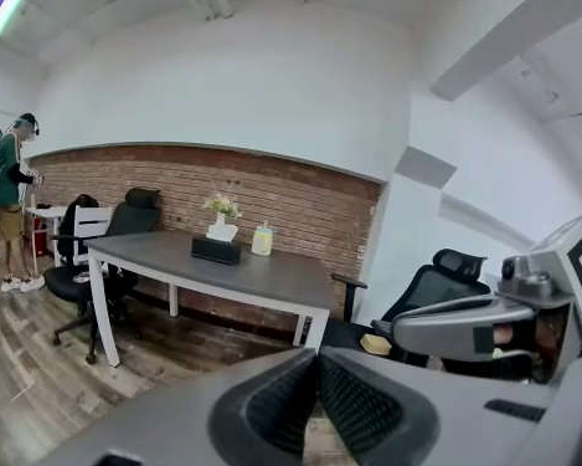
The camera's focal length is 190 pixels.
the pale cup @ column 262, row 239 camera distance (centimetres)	115.2
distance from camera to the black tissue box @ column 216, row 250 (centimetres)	83.9
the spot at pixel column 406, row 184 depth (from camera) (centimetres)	116.2
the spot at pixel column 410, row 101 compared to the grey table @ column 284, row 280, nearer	grey table @ column 284, row 280
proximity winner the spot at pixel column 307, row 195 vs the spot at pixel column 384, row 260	spot at pixel column 384, row 260
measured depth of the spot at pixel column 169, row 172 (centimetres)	147.9
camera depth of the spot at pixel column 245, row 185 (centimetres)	144.2
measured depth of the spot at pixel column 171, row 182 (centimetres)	148.1
